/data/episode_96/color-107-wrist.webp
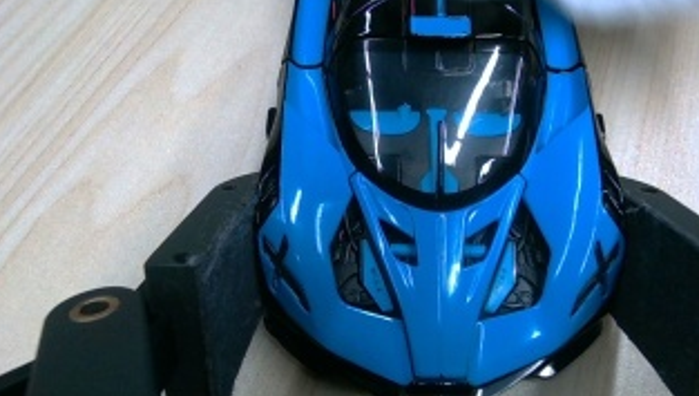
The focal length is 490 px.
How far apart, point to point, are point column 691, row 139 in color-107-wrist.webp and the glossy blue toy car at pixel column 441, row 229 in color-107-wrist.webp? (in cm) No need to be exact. 8
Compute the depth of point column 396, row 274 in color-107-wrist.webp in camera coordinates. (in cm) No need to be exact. 8
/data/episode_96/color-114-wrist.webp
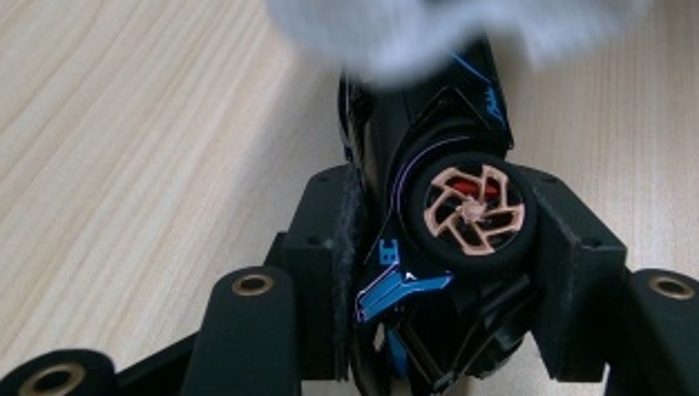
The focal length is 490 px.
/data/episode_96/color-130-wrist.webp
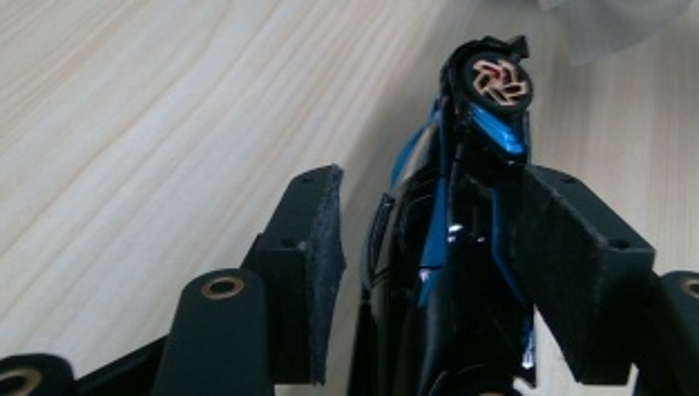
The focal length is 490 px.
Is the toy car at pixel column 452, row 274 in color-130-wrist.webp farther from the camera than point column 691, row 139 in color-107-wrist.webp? no
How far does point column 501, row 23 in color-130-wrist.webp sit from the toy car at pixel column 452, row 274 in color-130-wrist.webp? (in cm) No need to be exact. 20
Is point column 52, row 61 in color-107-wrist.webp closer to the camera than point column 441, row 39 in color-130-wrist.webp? yes
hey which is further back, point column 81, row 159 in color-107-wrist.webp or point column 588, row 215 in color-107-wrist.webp point column 81, row 159 in color-107-wrist.webp
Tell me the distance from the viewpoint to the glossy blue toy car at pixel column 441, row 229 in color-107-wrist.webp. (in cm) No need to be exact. 8
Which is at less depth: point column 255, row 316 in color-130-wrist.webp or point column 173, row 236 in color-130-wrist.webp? point column 255, row 316 in color-130-wrist.webp
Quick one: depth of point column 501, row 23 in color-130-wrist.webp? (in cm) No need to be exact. 24
